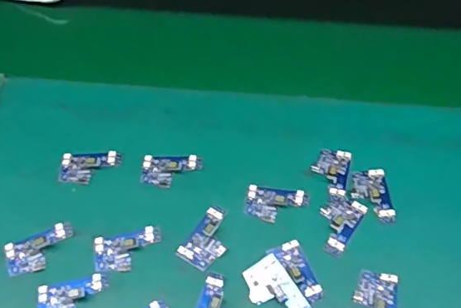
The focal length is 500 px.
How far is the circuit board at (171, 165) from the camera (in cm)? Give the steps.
Opposite edges: (141, 168), (201, 167)
Real span: about 6.0 cm
Span in pixels = sqrt((201 - 141)^2 + (168 - 167)^2) = 60 px
Distance = focal length * real span / span in pixels = 500 * 6.0 / 60 = 50.0 cm
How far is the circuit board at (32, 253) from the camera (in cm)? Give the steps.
Opposite edges: (5, 260), (73, 232)
Real span: about 6.5 cm
Span in pixels = sqrt((73 - 5)^2 + (260 - 232)^2) = 74 px
Distance = focal length * real span / span in pixels = 500 * 6.5 / 74 = 43.9 cm
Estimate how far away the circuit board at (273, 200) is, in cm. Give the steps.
Opposite edges: (246, 197), (307, 204)
Real span: about 5.9 cm
Span in pixels = sqrt((307 - 246)^2 + (204 - 197)^2) = 61 px
Distance = focal length * real span / span in pixels = 500 * 5.9 / 61 = 48.4 cm
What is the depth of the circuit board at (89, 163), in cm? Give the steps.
Opposite edges: (60, 167), (120, 163)
Real span: about 6.0 cm
Span in pixels = sqrt((120 - 60)^2 + (167 - 163)^2) = 60 px
Distance = focal length * real span / span in pixels = 500 * 6.0 / 60 = 50.0 cm
